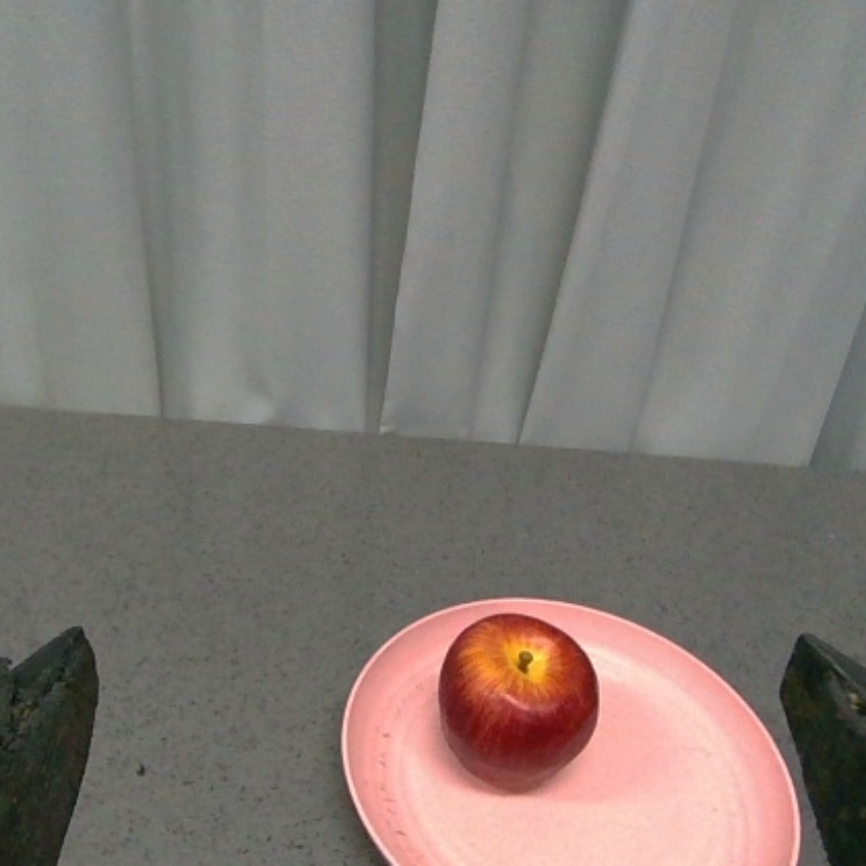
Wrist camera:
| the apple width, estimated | 7.8 cm. |
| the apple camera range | 38.8 cm. |
